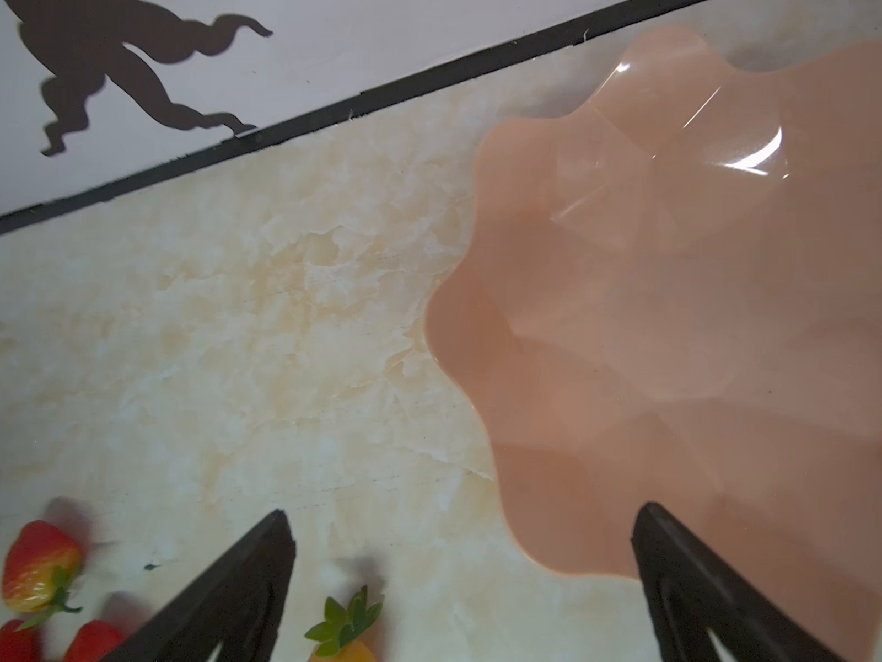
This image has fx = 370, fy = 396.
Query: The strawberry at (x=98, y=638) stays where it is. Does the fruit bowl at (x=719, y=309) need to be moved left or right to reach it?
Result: Left
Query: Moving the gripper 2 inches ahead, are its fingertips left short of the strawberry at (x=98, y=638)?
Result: Yes
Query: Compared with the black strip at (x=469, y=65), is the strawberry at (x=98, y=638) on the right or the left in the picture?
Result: Left
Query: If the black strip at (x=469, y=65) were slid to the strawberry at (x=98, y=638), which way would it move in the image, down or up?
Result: Down
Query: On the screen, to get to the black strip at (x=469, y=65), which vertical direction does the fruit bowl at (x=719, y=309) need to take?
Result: Up
